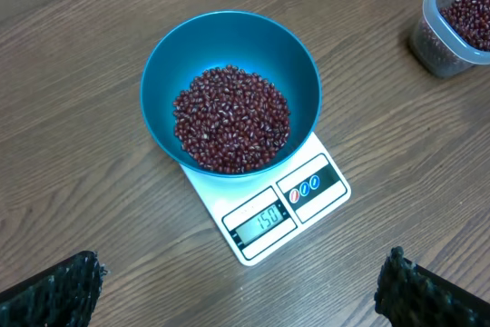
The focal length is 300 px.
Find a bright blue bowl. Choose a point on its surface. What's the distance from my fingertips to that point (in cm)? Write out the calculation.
Where the fingertips would meet: pixel (242, 268), depth ≈ 9.5 cm
Bright blue bowl: pixel (235, 37), depth ≈ 31.6 cm
Ahead = object depth - fingertip depth = 31.6 - 9.5 = 22.1 cm
Right of the fingertips ≈ -0.9 cm
Down from the fingertips ≈ -16.9 cm
Total distance = √(ahead² + right² + down²) = √(22.1² + (-0.9)² + (-16.9)²) = 27.8 cm
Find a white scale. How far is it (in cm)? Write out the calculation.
Pixel: (265, 205)
Opposite edges: (213, 218), (324, 149)
Apparent size = √((324 - 213)² + (218 - 149)²) = 131 px
True size ≈ 15.1 cm
Depth = focal length · true size / apparent size = 300 · 15.1 / 131 = 34.6 cm
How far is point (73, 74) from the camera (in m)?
0.38
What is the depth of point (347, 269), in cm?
33.6
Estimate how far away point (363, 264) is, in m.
0.34
